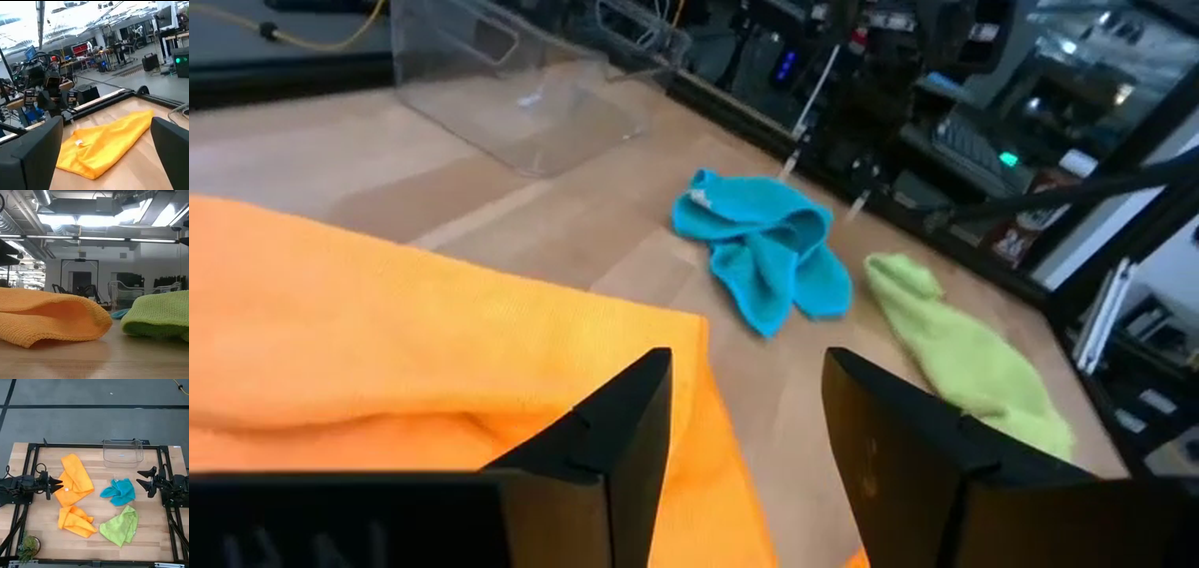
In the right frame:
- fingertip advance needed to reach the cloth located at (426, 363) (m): 0.11
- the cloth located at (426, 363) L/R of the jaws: left
